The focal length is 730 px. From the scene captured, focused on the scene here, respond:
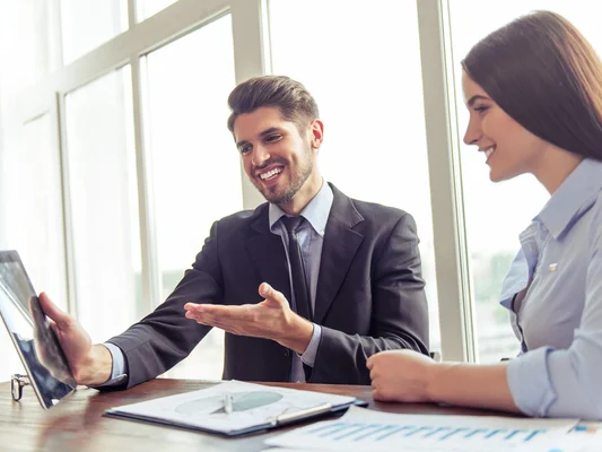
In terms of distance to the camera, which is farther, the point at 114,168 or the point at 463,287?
the point at 114,168

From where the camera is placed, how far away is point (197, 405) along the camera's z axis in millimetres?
1153

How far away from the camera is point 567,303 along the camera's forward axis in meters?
1.11

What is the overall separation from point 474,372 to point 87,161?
306 cm

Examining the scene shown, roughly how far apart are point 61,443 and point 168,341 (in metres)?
0.77

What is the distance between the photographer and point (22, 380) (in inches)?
58.3

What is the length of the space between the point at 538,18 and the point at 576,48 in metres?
0.09

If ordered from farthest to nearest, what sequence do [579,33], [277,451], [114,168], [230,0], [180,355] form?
[114,168] > [230,0] > [180,355] > [579,33] > [277,451]

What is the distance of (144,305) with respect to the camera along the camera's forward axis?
3148mm

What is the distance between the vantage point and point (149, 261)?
10.2ft

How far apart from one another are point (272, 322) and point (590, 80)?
0.70 metres

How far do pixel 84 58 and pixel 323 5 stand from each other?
1.69m

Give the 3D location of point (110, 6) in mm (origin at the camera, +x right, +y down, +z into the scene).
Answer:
(-897, -1032, 3424)

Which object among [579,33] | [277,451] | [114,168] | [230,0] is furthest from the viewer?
[114,168]

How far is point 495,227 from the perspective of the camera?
189 centimetres

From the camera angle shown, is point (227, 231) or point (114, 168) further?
point (114, 168)

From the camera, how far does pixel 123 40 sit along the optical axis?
3.23 metres

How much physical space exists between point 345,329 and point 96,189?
86.3 inches

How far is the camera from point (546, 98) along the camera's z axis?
44.4 inches

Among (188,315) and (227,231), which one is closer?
(188,315)

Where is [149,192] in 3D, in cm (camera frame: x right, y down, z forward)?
(-65, -14, 311)

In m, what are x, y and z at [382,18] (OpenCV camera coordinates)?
(0.24, -0.61, 2.13)

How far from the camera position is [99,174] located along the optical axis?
359 cm
